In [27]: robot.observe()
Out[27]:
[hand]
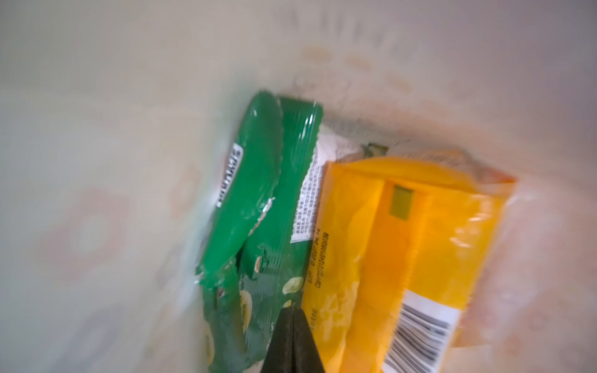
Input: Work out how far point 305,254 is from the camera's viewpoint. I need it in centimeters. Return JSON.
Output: {"value_cm": 13.3}
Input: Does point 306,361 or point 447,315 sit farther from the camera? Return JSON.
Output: {"value": "point 447,315"}
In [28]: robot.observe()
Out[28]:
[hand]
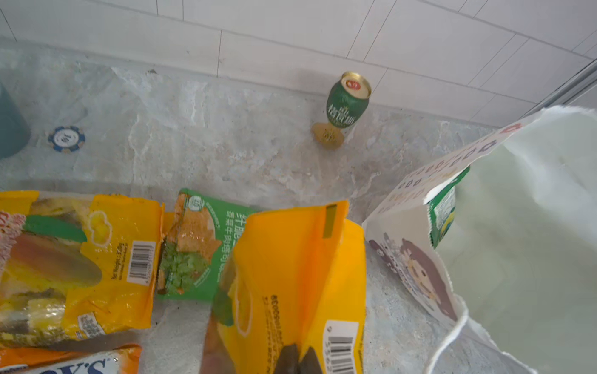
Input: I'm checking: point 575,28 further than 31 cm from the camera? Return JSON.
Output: {"value": true}
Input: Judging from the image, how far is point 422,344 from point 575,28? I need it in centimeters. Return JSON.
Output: {"value_cm": 65.8}
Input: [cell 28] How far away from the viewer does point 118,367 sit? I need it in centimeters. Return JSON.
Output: {"value_cm": 26.1}
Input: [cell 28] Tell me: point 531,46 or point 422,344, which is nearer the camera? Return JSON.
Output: {"value": "point 422,344"}
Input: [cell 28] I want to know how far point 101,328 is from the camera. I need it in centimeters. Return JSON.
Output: {"value_cm": 26.6}
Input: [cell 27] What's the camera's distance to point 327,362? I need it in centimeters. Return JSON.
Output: {"value_cm": 12.9}
